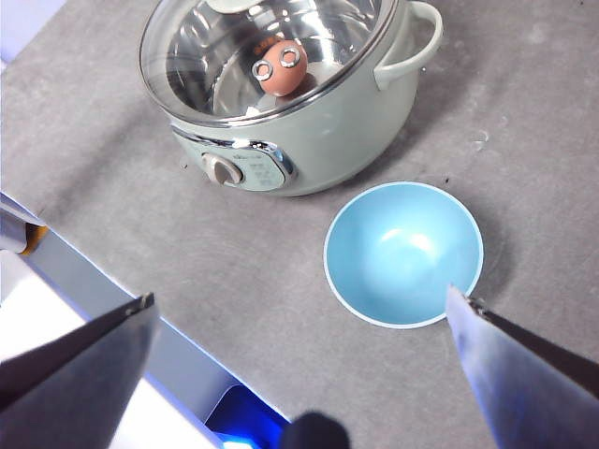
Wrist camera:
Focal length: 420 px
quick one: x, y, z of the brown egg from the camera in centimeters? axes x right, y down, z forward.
(-2.7, -14.1, 41.6)
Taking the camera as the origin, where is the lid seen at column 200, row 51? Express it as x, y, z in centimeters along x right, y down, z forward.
(-10.4, -16.8, 41.6)
